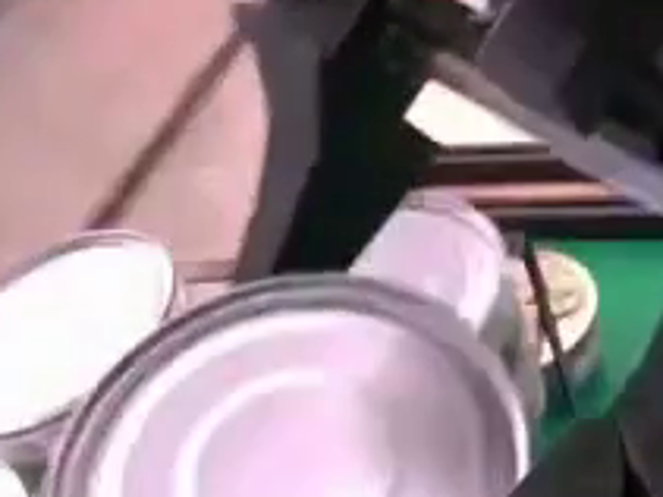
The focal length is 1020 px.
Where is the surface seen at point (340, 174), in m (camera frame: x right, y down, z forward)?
(0.003, -0.016, 0.221)

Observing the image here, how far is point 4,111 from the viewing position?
3020mm

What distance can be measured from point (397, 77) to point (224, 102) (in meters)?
2.491

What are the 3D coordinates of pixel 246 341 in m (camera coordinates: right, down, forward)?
(-0.014, 0.017, 0.187)

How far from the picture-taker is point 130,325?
33.0 cm

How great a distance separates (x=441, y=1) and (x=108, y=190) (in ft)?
7.839

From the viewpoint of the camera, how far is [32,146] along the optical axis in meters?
2.823

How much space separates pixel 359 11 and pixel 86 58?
3.044 m

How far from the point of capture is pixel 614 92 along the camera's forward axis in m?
0.169

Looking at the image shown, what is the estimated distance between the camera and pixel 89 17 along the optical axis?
3.333m

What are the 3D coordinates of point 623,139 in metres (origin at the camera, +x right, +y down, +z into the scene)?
(0.054, -0.020, 0.181)

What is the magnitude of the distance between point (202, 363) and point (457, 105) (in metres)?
0.573

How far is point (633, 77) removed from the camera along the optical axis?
0.167 metres

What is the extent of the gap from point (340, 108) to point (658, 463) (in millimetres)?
138

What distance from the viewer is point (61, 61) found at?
3160 mm

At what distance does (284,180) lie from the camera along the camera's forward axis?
0.211 metres

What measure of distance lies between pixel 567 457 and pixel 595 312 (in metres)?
0.420

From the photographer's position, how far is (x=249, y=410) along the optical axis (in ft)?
0.581
